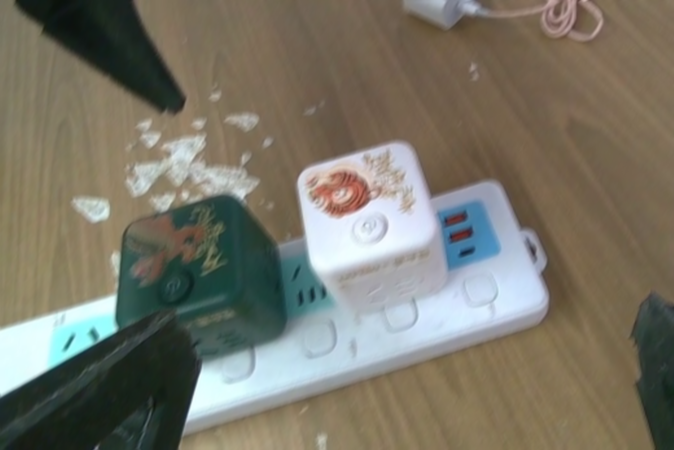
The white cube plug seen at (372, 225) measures 5.6 centimeters across.
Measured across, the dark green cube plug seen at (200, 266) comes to 7.6 centimeters.
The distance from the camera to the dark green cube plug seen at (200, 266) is 21.4 centimeters.
